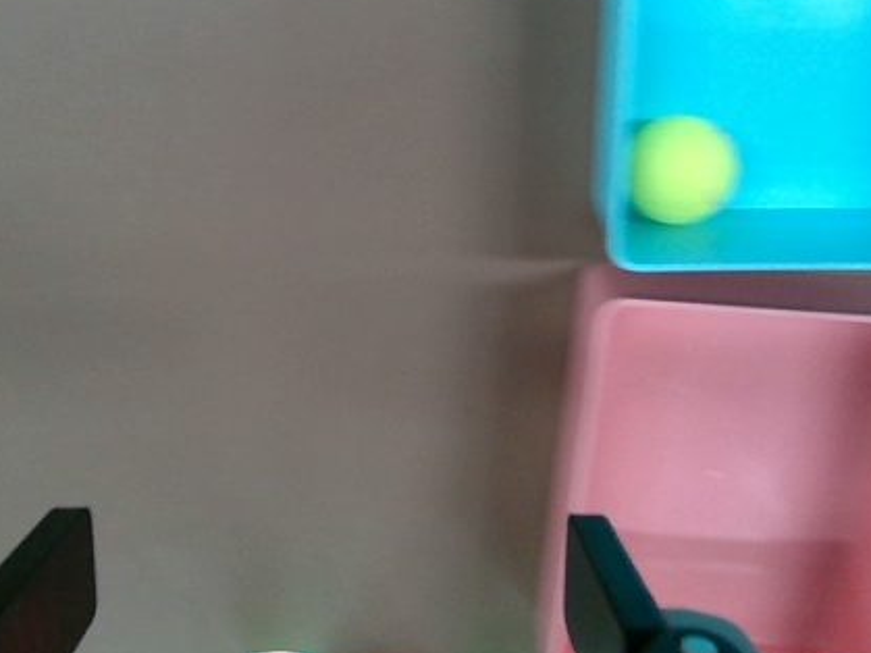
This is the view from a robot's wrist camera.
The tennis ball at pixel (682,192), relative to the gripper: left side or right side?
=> Right
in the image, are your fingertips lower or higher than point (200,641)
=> Higher
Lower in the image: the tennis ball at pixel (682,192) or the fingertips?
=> The fingertips
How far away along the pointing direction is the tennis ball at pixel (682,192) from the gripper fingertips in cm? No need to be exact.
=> 30 centimeters
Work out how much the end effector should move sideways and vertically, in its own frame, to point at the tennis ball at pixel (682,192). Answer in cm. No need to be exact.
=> 18 centimeters right / 5 centimeters up
